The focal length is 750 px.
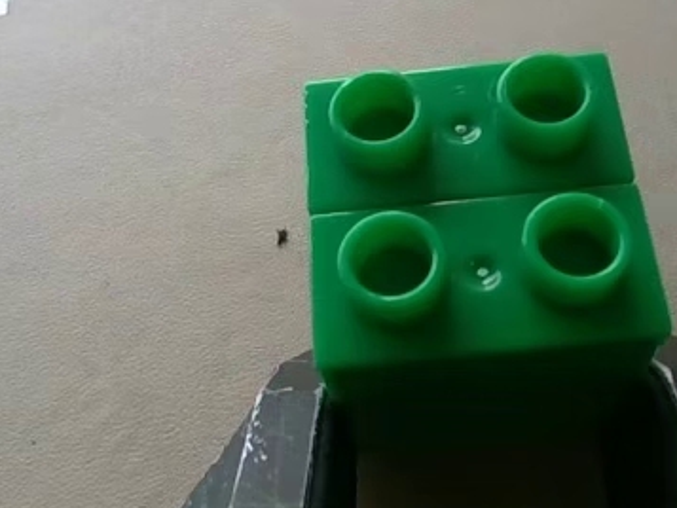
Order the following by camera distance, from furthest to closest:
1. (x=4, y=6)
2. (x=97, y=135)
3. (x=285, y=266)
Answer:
(x=4, y=6) → (x=97, y=135) → (x=285, y=266)

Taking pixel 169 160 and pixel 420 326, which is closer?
pixel 420 326

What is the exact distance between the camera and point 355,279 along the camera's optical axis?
7.3cm

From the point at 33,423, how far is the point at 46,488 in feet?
0.04

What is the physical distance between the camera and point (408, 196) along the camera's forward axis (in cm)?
8.1

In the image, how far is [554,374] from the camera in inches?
2.97

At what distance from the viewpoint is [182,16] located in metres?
0.16

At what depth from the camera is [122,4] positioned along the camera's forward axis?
16.4 cm

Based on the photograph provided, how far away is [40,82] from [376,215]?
10.6cm

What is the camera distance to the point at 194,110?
143 mm

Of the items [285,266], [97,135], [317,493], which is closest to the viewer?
[317,493]

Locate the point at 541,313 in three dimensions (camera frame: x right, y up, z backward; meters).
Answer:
(0.020, -0.006, -0.071)

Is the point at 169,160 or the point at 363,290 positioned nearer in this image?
the point at 363,290

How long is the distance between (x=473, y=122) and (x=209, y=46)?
0.08 meters

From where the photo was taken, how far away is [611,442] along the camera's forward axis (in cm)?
8.8

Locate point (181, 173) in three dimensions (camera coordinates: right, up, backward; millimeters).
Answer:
(-27, 14, -135)

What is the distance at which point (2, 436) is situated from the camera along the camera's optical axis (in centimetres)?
11.5

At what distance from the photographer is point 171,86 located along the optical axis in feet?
0.48

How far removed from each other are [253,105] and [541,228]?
80mm

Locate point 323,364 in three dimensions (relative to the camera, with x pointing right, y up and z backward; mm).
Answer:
(-1, -11, -73)

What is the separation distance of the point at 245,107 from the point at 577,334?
8.8 cm
